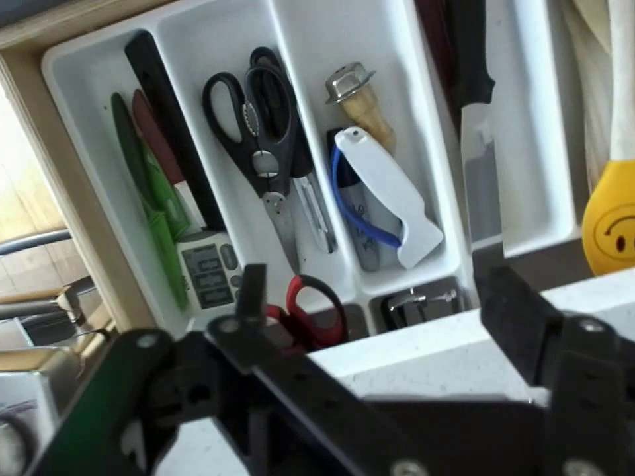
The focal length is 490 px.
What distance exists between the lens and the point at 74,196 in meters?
0.379

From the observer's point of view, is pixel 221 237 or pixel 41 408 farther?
pixel 221 237

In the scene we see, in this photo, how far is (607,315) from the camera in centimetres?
32.7

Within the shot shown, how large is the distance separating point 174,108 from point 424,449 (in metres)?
0.381

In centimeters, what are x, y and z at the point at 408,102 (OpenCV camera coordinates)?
(7.5, -11.3, 41.2)

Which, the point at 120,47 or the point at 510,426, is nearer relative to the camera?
the point at 510,426

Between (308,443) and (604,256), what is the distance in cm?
40.8

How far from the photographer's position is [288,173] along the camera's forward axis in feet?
1.382

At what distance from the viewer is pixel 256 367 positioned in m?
0.096

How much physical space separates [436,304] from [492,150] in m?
0.144

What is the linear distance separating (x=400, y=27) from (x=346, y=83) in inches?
2.36

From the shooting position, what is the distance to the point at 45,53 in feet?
1.211

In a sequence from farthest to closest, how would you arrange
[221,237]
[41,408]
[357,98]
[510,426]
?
[221,237], [357,98], [41,408], [510,426]

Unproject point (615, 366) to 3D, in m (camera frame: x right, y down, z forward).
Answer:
(0.060, 0.026, 0.102)

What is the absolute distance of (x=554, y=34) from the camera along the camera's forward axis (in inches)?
15.49

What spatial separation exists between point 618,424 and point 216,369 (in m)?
0.078

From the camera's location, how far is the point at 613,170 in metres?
0.394

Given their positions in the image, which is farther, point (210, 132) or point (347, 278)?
point (347, 278)

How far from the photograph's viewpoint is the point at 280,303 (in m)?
0.454

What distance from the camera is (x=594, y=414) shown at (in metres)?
0.087

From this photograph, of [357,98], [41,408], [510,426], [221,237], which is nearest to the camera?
[510,426]

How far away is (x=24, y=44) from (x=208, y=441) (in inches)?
12.95

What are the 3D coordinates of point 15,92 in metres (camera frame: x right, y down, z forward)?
(-0.222, -0.107, 0.343)
